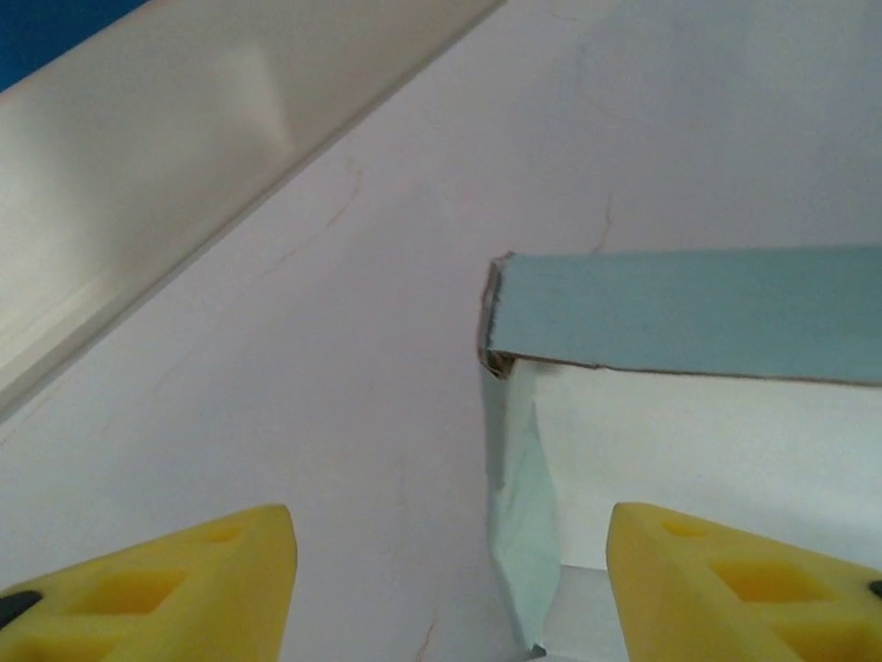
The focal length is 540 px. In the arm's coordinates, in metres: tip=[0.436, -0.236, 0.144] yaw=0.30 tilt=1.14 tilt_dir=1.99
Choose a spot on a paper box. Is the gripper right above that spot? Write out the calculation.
Paper box: at (689, 311)
Spot straight below the gripper: (542, 648)
Error right in the picture ≈ 0.048 m
Error up in the picture ≈ 0.032 m
Picture right, in the arm's axes = (cos(yaw), sin(yaw)) = (cos(0.30), sin(0.30)) = (0.955, 0.296)
Picture up, in the arm's axes = (-sin(yaw), cos(yaw)) = (-0.296, 0.955)
Move = error right × picture right + error up × picture up = 0.048 × (0.955, 0.296) + 0.032 × (-0.296, 0.955) = (0.036, 0.045) m
Goal = tip + move = (0.436, -0.236) + (0.036, 0.045) = (0.472, -0.191) m
Length of the move = √(0.036² + 0.045²) = 0.058 m
Lined up (within 0.02 m)? 0.058 ≥ 0.02, so no
